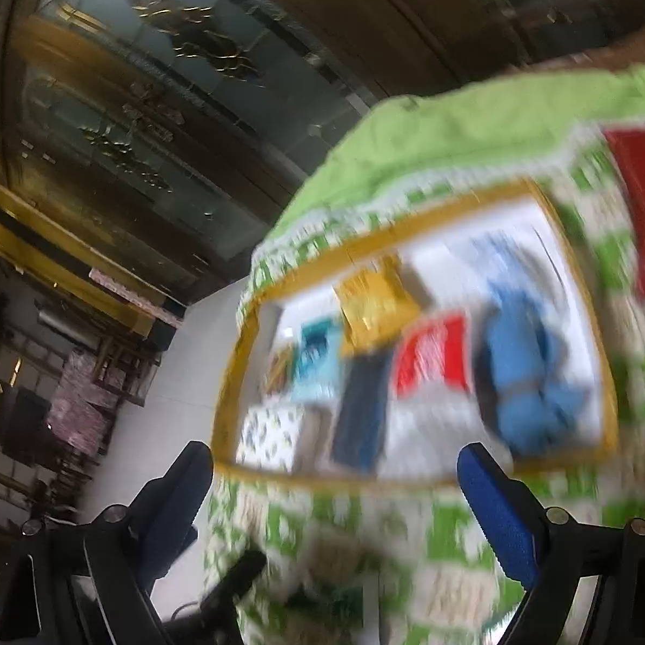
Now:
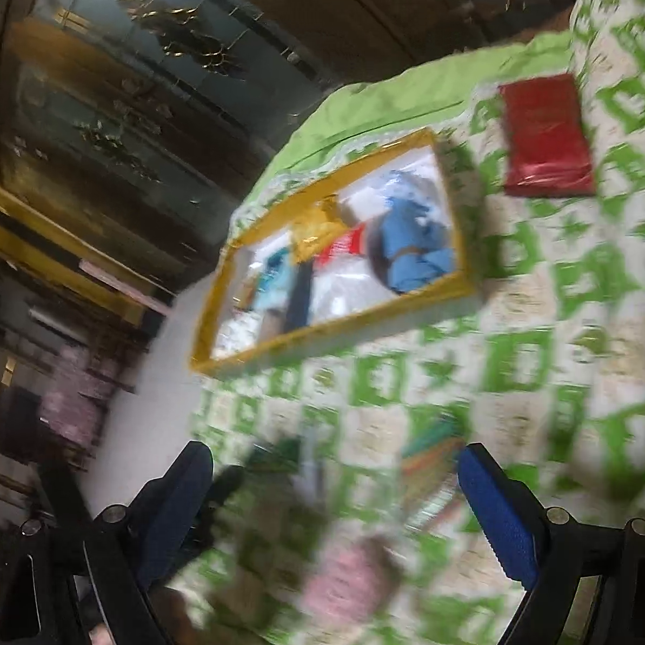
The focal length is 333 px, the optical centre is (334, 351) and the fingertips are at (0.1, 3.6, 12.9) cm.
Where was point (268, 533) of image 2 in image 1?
out of view
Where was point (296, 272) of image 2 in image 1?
[349, 367]
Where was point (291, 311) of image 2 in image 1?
[344, 425]
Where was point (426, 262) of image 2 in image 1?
[546, 402]
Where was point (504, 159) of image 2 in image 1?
[628, 245]
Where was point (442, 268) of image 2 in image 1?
[567, 413]
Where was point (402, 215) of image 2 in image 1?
[518, 325]
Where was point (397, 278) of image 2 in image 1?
[511, 426]
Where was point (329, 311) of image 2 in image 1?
[411, 458]
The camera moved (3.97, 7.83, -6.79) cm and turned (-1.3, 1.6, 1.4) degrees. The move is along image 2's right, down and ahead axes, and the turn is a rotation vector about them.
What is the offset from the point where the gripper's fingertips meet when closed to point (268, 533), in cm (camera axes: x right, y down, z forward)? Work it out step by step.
In image 1: out of view, so can't triangulate
Depth ≈ 23.1 cm
Right of the camera ≈ -5.2 cm
Down from the camera ≈ 14.4 cm
From the fingertips = (right, down, depth) − fingertips = (-5.2, 14.4, 23.1) − (0.1, 3.6, 12.9) = (-5.3, 10.8, 10.2) cm
Would closing now pinch that exact spot? no
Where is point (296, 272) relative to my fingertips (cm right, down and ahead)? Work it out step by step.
In image 1: (349, 367)
Lens distortion: small
With the camera's turn undone = (349, 367) rotated by (1.3, -1.6, -1.4) degrees = (340, 359)
Parallax in y = 359 − 272 = 87 px
Pixels from centre = 359 − 351 = 8 px
Depth = (focal length × move down − pixels from centre × move ahead) / parallax = (333 × 7.83 − 8 × (-6.79)) / 87 = (2607.39 − (-54.32)) / 87 = 2661.71 / 87 = 30.6 cm
Right of the camera ≈ -3.6 cm
Down from the camera ≈ -7.5 cm
From the fingertips = (right, down, depth) − fingertips = (-3.6, -7.5, 30.6) − (0.1, 3.6, 12.9) = (-3.7, -11.1, 17.7) cm
Would closing now pinch that exact spot? no
